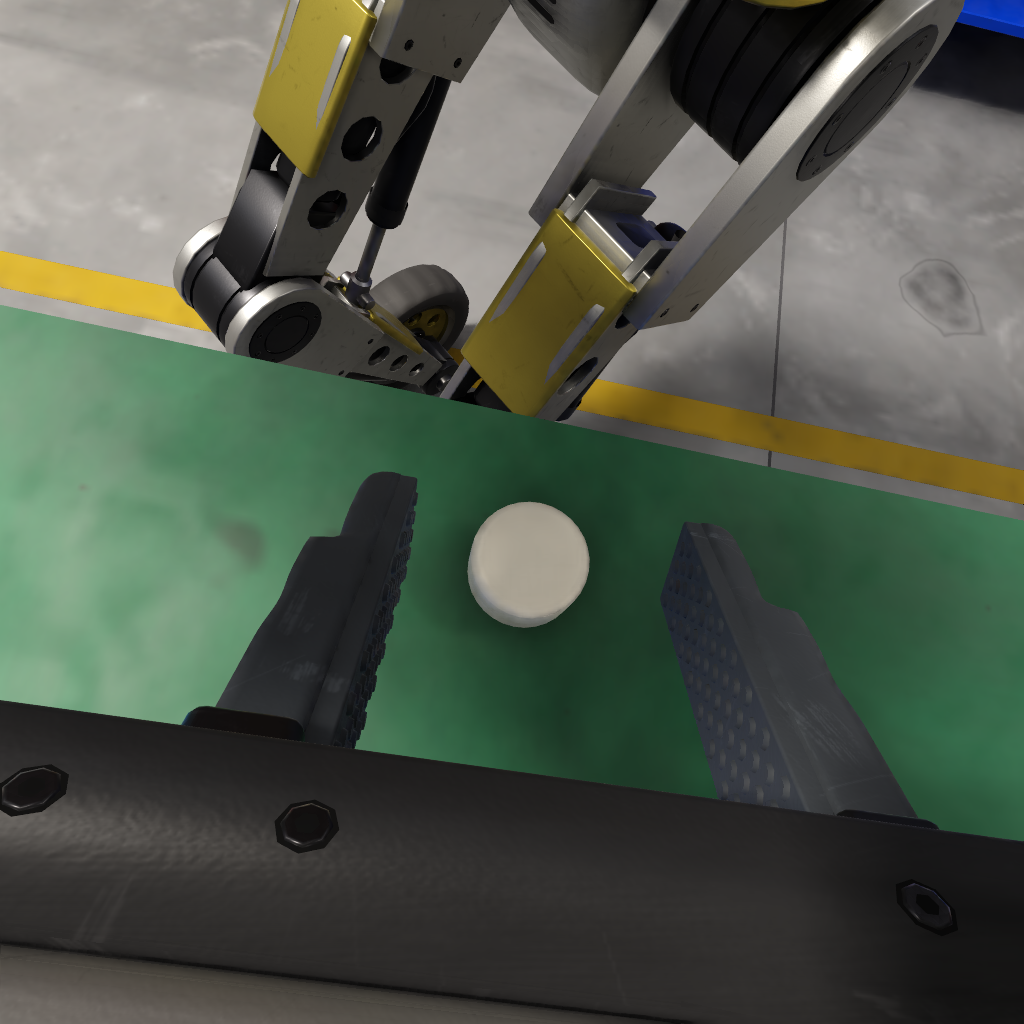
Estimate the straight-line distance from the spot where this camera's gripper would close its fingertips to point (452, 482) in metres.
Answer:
0.068

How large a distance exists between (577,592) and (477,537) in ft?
0.099

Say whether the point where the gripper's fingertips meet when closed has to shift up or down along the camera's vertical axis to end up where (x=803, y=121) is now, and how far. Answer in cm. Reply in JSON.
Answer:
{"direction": "up", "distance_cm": 18.3}

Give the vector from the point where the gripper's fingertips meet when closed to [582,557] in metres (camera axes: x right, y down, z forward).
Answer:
(0.012, 0.006, 0.040)

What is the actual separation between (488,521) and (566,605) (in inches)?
1.19

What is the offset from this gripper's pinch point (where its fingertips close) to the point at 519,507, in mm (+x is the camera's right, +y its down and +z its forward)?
(-5, -7, 43)

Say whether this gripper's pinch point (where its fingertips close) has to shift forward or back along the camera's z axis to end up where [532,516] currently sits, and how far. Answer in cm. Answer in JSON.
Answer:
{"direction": "forward", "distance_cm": 4.2}

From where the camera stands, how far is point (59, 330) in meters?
0.215

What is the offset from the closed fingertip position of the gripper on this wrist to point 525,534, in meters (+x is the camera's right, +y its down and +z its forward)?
(-0.003, 0.000, 0.041)

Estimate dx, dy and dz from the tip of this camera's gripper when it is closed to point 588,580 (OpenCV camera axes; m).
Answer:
(0.015, 0.014, 0.057)

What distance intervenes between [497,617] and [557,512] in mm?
33

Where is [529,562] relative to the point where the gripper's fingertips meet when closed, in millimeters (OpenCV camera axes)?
(-2, 7, 38)

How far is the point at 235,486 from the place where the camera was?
207mm

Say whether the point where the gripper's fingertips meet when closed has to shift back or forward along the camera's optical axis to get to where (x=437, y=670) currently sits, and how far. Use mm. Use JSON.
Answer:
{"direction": "forward", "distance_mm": 45}

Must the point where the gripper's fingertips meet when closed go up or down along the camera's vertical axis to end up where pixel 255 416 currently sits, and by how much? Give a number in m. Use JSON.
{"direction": "up", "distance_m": 0.034}

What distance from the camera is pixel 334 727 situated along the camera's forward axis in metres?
0.083

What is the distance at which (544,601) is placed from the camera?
0.617 ft

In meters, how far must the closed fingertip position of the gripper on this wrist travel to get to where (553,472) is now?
0.069

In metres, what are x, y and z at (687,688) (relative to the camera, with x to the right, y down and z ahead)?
(0.032, 0.032, 0.131)

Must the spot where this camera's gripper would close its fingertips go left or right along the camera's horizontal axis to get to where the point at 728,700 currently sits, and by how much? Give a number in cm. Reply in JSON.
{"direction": "right", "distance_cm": 2.7}
